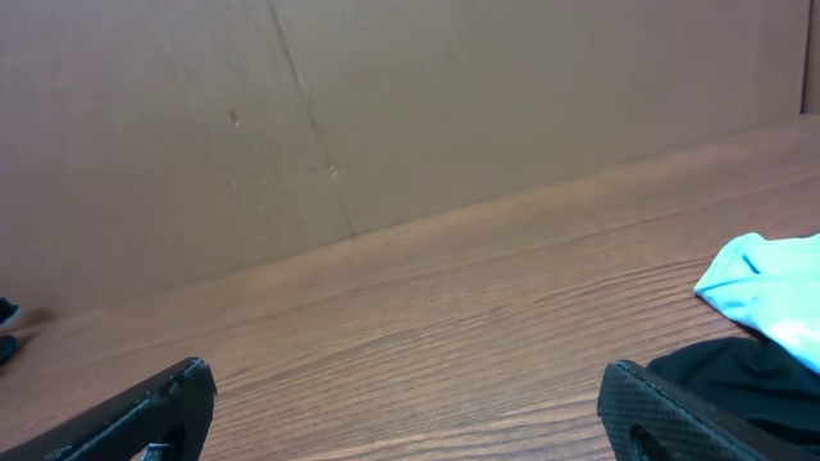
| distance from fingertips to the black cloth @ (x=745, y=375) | 27.8 cm |
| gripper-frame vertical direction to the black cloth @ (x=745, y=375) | down |
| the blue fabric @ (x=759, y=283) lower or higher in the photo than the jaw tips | higher |
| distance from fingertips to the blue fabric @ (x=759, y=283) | 34.7 cm |
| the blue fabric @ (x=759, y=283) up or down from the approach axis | down |
